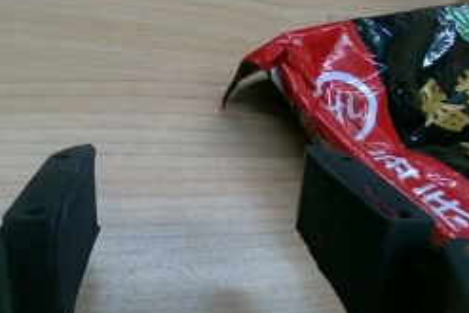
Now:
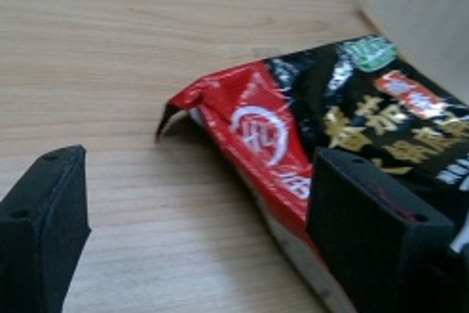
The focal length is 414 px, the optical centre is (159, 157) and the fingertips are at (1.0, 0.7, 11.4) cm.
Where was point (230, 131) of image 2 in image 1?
[314, 98]
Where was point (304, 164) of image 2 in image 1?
[396, 142]
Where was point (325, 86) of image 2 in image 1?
[423, 55]
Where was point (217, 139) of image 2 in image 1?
[299, 105]
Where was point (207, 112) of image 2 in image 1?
[290, 73]
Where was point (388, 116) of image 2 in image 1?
out of view
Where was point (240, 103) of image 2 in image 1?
[325, 67]
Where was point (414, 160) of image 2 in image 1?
out of view
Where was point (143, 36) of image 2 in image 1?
out of view
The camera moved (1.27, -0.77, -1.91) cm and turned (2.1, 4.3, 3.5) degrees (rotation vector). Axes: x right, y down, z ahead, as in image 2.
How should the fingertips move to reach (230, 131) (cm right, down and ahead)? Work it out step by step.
In image 1: (314, 98)
Lens distortion: small
Without the rotation = (314, 98) rotated by (-2.1, -4.3, -3.5) degrees = (276, 107)
Parallax in x = 276 - 230 = 46 px
Pixels from centre = 276 - 159 = 117 px
Depth = (focal length * move right - pixels from centre * move ahead) / parallax = (414 * 1.27 - 117 * (-1.91)) / 46 = (525.78 - (-223.47)) / 46 = 749.25 / 46 = 16.3 cm
Right of the camera = (x - centre x) * depth / focal length = (230 - 159) * 16.3 / 414 = 2.8 cm
Down from the camera = (y - centre y) * depth / focal length = (131 - 157) * 16.3 / 414 = -1.0 cm
From the fingertips = (right, down, depth) - fingertips = (2.8, -1.0, 16.3) - (1.0, 0.7, 11.4) = (1.8, -1.7, 4.9) cm
If I closed now, would that point be between the fingertips? no
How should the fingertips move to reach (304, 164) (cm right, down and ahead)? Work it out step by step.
In image 1: (396, 142)
Lens distortion: small
Without the rotation = (396, 142) rotated by (-2.1, -4.3, -3.5) degrees = (355, 145)
Parallax in x = 355 - 304 = 51 px
Pixels from centre = 355 - 159 = 196 px
Depth = (focal length * move right - pixels from centre * move ahead) / parallax = (414 * 1.27 - 196 * (-1.91)) / 51 = (525.78 - (-374.36)) / 51 = 900.14 / 51 = 17.6 cm
Right of the camera = (x - centre x) * depth / focal length = (304 - 159) * 17.6 / 414 = 6.2 cm
Down from the camera = (y - centre y) * depth / focal length = (164 - 157) * 17.6 / 414 = 0.3 cm
From the fingertips = (right, down, depth) - fingertips = (6.2, 0.3, 17.6) - (1.0, 0.7, 11.4) = (5.2, -0.4, 6.2) cm
If I closed now, would that point be between the fingertips? no
